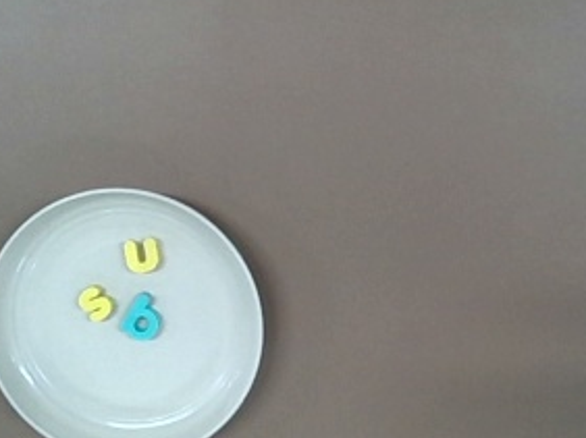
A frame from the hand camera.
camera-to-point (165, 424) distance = 0.593 metres
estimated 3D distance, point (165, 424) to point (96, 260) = 0.131 metres
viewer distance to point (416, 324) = 0.580 metres
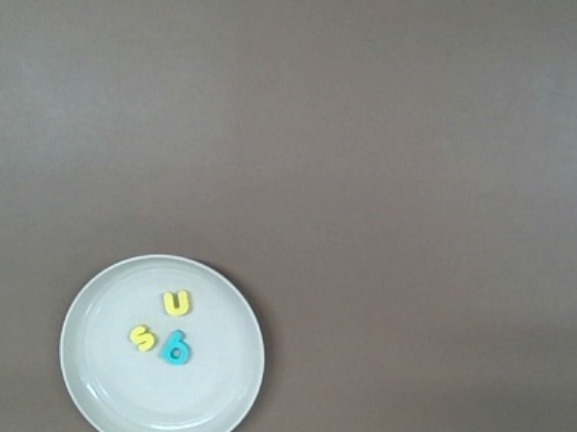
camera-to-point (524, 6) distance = 0.551 metres
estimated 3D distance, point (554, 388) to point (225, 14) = 0.484 metres
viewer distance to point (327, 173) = 0.567 metres
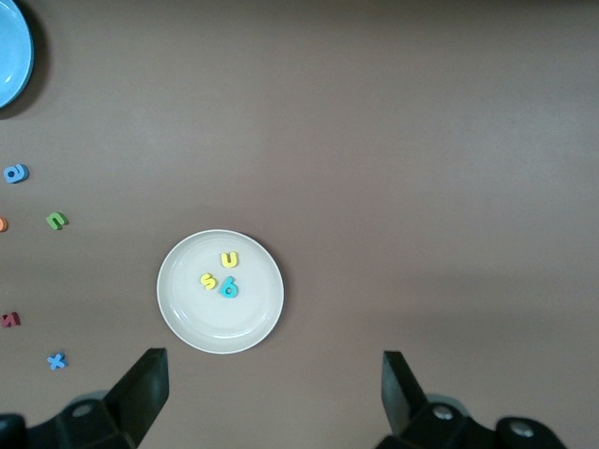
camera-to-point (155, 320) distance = 0.601 metres
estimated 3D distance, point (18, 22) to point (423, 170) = 0.637 metres
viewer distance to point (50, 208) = 0.587 metres
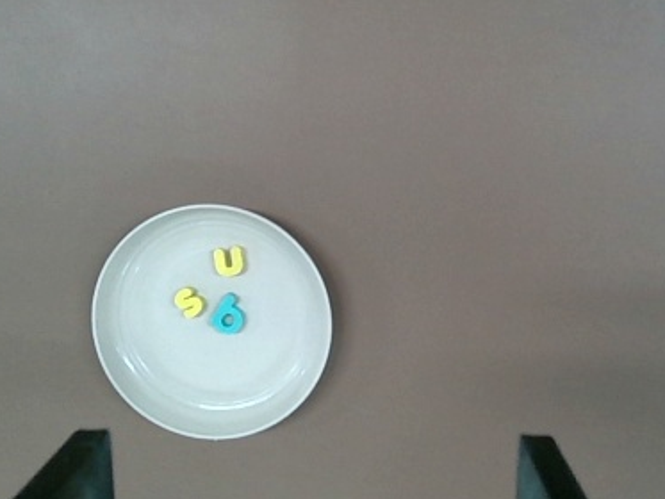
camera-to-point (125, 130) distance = 0.577 metres
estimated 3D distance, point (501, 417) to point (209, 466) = 0.259 metres
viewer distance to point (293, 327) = 0.590 metres
